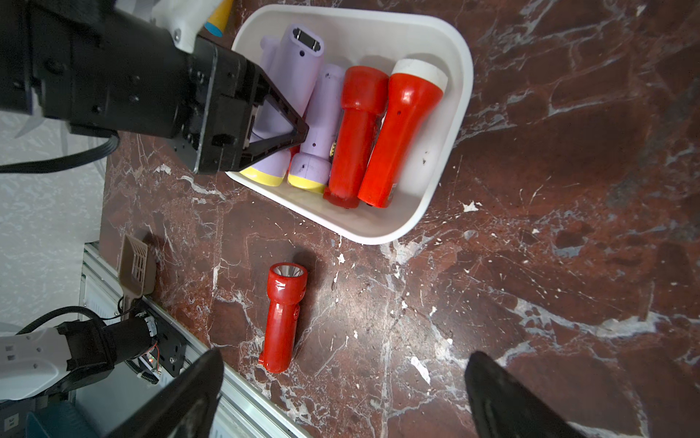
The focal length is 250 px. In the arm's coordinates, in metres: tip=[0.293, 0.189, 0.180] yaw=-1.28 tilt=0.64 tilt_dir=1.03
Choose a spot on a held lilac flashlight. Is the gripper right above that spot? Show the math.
Held lilac flashlight: pixel (295, 60)
Going straight down, the gripper lands at: (420, 273)
Offset right in the image ≈ -0.083 m
Offset up in the image ≈ 0.171 m
Image right, in the arm's axes = (cos(yaw), sin(yaw)) = (cos(-1.28), sin(-1.28)) = (0.287, -0.958)
Image up, in the arm's axes = (-sin(yaw), cos(yaw)) = (0.958, 0.287)
Move = offset right × image right + offset up × image up = -0.083 × (0.287, -0.958) + 0.171 × (0.958, 0.287) = (0.140, 0.129) m
Goal = tip + move = (0.293, 0.189) + (0.140, 0.129) = (0.433, 0.318) m
Length of the move = √(0.140² + 0.129²) = 0.190 m
Lined up (within 0.02 m)? 0.190 ≥ 0.02, so no
